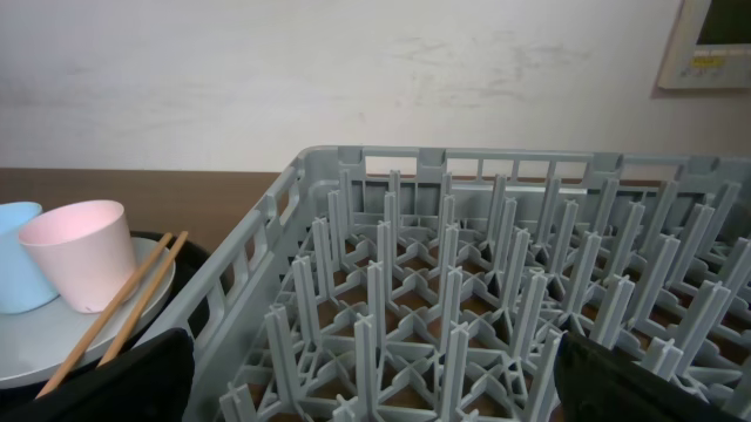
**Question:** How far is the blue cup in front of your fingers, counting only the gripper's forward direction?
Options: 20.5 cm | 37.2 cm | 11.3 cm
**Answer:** 20.5 cm

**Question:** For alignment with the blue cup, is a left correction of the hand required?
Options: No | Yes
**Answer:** Yes

